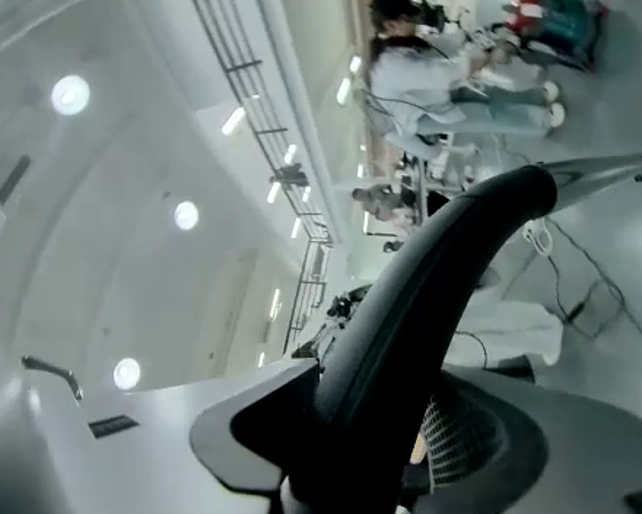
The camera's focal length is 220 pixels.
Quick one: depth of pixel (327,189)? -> 4.73 m
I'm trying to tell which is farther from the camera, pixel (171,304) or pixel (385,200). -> pixel (171,304)
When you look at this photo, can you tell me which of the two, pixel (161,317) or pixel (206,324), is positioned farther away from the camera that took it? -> pixel (206,324)
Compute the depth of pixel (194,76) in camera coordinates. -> 3.07 m
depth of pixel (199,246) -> 5.28 m
